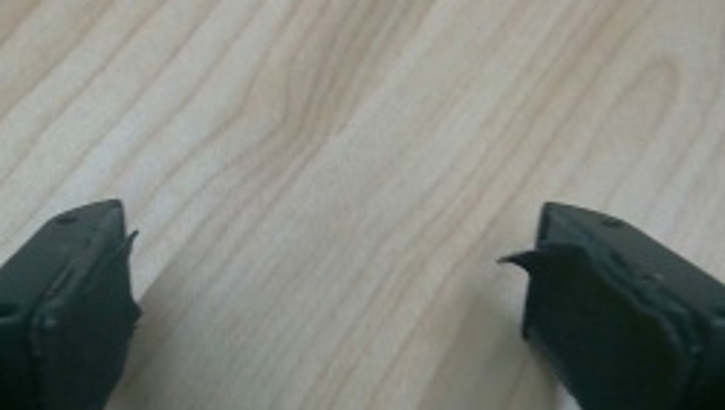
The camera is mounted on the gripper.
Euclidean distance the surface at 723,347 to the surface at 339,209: 6 cm.
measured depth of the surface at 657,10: 15 cm.
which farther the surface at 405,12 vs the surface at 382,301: The surface at 405,12.
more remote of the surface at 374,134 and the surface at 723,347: The surface at 374,134.
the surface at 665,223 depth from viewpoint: 12 cm.
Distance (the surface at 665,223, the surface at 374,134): 6 cm.
